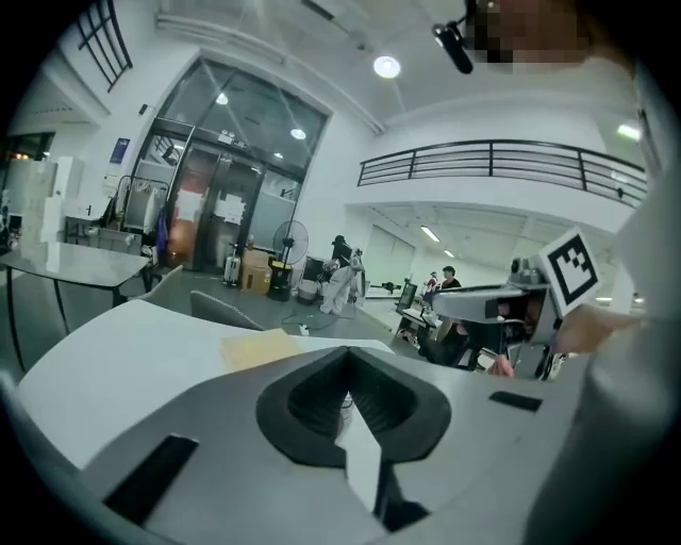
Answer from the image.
- What's the spatial distance between point column 296, row 327 and point column 327, row 215, in m? Answer in a sentence.
- The vector from point column 296, row 327 to point column 327, row 215 has a length of 2.61 metres.
- What's the spatial distance between point column 316, row 262 and point column 392, row 268, in m? Answer in a sentence.
- The vector from point column 316, row 262 to point column 392, row 268 has a length of 3.14 metres.
- What's the spatial distance between point column 280, row 205 and point column 263, row 286, in m? Answer in a sentence.
- The vector from point column 280, row 205 to point column 263, row 286 has a length of 1.80 metres.
- Range to point column 392, row 268, in m? Answer in a sentence.
- From the viewpoint of this photo, point column 392, row 268 is 5.50 metres away.
